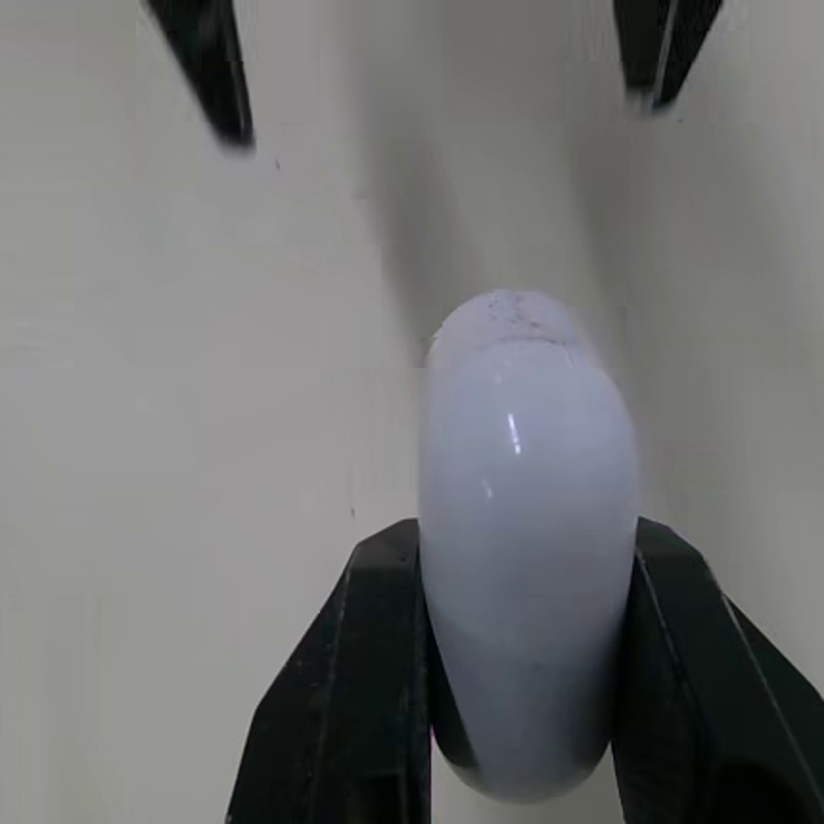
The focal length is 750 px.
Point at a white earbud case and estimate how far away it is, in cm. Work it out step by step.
Position in the image: (522, 520)
Opposite edges: (420, 546), (635, 546)
Size in the image = 635 - 420 = 215 px
Real size: about 2.0 cm
Distance from the camera = focal length * real size / size in the image = 750 * 2.0 / 215 = 7.0 cm
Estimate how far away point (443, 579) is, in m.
0.068
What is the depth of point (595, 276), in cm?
17.4
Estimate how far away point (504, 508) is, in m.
0.064
